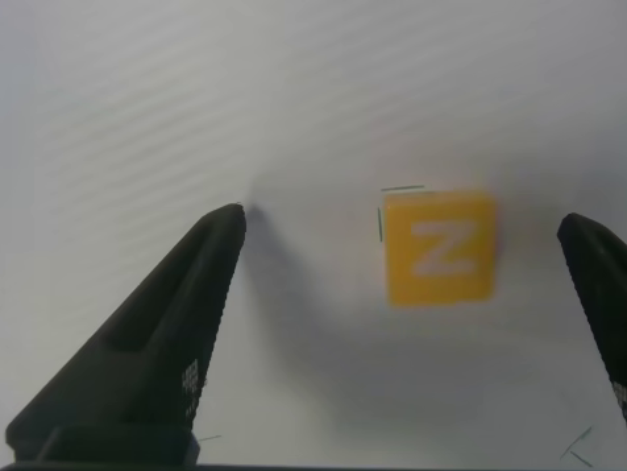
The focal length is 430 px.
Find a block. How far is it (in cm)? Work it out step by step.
Location: (440, 222)
Opposite edges: (385, 248), (494, 248)
Apparent size = 494 − 385 = 109 px
Real size ≈ 3.0 cm
Distance = focal length × real size ÷ apparent size = 430 × 3.0 ÷ 109 = 11.8 cm
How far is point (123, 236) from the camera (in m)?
0.132
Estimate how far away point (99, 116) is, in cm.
12.2
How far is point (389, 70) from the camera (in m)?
0.118
